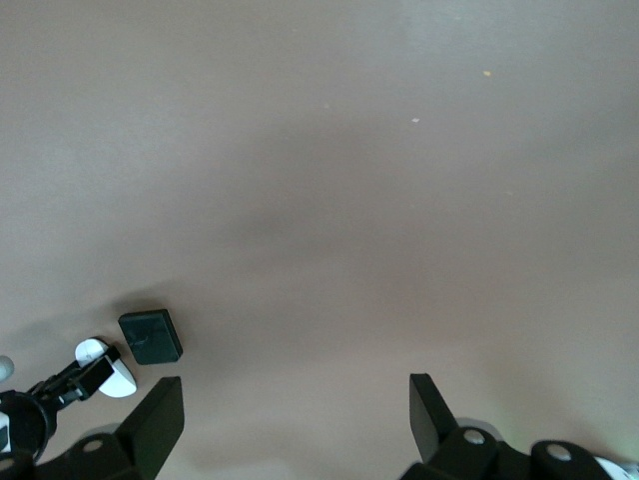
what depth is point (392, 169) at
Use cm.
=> 44.3 cm, roughly.
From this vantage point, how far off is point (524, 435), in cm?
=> Approximately 57.1 cm.
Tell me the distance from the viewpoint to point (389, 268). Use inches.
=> Approximately 19.4 in.
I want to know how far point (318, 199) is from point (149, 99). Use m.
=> Close to 0.227 m.
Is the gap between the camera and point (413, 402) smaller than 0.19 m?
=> yes
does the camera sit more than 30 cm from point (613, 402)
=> yes
